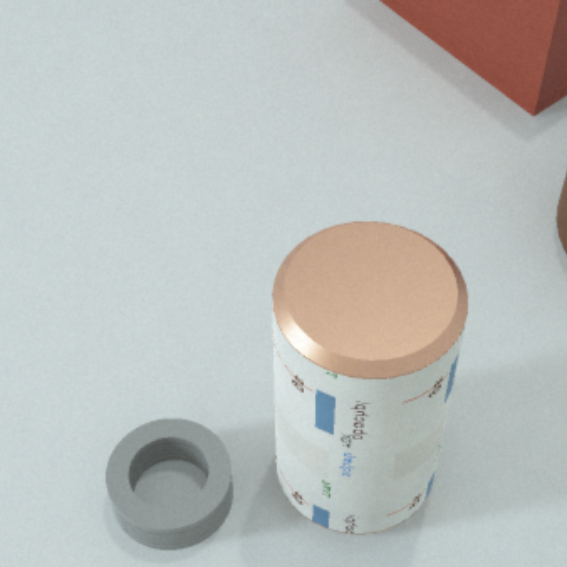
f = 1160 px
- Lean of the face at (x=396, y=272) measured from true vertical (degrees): 90
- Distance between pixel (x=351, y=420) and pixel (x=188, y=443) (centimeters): 10
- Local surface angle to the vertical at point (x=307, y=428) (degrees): 0
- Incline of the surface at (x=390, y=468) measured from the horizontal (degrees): 90
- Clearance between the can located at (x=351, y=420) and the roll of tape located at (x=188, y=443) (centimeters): 2
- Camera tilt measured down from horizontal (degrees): 52
